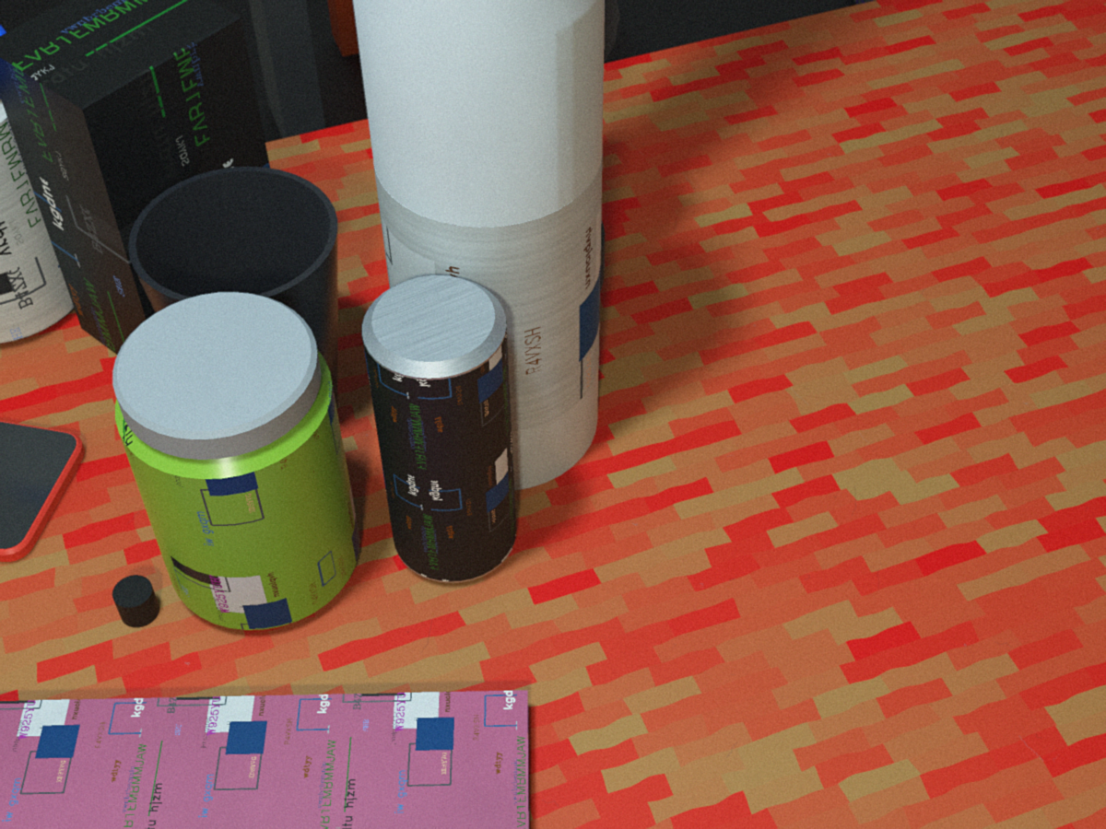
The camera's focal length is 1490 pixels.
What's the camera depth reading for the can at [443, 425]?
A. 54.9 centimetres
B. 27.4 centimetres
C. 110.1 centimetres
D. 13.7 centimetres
A
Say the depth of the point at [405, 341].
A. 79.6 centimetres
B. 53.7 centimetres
B
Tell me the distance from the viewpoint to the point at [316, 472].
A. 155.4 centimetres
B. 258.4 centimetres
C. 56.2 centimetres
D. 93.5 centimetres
C
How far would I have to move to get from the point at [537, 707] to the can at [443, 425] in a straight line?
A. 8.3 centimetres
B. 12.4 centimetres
B
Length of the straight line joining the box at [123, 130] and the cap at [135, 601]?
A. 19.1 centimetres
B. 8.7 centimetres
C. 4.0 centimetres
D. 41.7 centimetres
A
